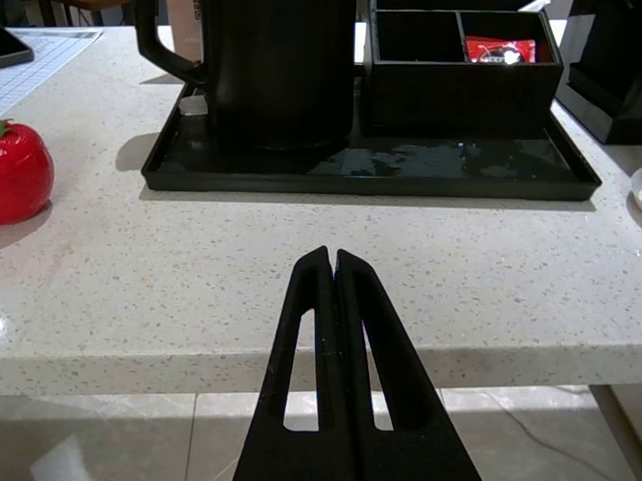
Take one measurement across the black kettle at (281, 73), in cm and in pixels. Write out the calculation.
Actual size ≈ 16.1 cm
Opposite edges: (170, 73), (354, 73)
Size in pixels = 354 − 170 = 184 px
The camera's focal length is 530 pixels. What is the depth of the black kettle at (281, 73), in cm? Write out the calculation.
Depth = focal length × actual size ÷ size in pixels = 530 × 16.1 ÷ 184 = 46.4 cm
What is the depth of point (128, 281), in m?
0.354
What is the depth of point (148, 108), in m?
0.548
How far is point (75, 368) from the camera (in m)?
0.315
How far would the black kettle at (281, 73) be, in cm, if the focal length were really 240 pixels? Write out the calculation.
Depth = focal length × actual size ÷ size in pixels = 240 × 16.1 ÷ 184 = 21.0 cm
